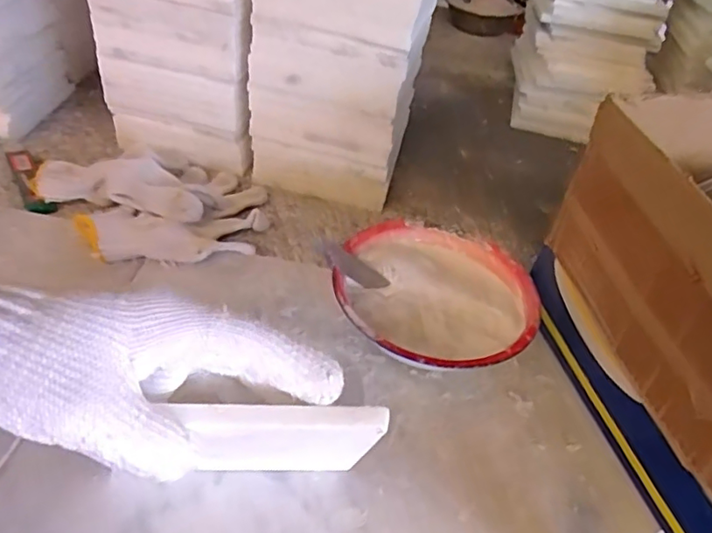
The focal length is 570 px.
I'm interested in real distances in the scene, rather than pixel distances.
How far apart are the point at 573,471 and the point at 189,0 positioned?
0.525m

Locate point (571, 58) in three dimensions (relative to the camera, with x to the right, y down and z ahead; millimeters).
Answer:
(297, -287, 787)

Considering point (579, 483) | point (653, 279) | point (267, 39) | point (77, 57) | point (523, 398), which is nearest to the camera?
point (653, 279)

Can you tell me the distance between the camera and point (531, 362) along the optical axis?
480 mm

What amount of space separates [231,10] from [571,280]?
1.284 ft

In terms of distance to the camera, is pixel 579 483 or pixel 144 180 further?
pixel 144 180

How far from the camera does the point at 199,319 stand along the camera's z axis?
22.9cm

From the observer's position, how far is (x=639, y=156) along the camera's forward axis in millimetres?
368

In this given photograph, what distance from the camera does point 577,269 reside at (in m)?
0.450

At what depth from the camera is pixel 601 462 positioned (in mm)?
422

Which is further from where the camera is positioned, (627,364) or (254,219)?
(254,219)

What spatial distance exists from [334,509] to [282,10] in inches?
16.54

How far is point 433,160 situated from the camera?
0.730 metres

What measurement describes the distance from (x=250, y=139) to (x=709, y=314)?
0.470 meters

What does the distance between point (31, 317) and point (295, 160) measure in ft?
1.436

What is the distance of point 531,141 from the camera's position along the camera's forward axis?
81.0 cm

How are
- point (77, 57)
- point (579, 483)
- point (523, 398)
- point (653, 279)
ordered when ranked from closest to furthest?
point (653, 279)
point (579, 483)
point (523, 398)
point (77, 57)

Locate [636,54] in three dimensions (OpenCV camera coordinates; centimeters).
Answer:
(38.0, -28.7, 77.2)

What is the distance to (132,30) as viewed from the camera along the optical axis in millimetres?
575

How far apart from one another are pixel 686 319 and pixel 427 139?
0.478 metres

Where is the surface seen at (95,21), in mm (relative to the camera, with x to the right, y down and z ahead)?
(-261, -246, 572)

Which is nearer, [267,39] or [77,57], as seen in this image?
[267,39]

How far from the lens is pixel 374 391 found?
17.22 inches
